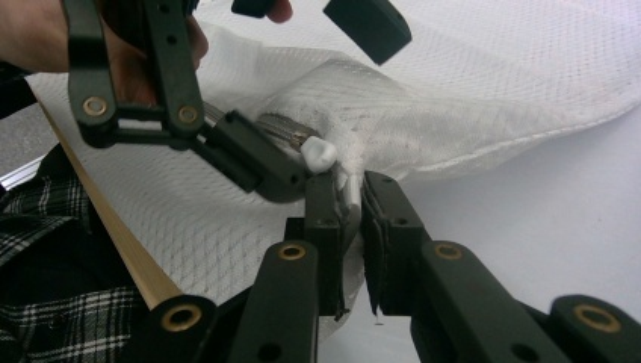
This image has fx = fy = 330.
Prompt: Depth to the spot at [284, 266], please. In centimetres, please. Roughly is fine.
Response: Approximately 7 cm

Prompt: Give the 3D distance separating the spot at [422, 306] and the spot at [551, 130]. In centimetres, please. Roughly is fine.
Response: Approximately 20 cm

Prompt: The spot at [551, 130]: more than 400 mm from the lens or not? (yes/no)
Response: No

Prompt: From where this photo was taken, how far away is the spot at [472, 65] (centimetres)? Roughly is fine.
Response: Approximately 27 cm

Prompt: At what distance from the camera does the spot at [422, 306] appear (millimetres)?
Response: Approximately 70 mm

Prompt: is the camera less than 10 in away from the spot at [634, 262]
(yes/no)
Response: Yes

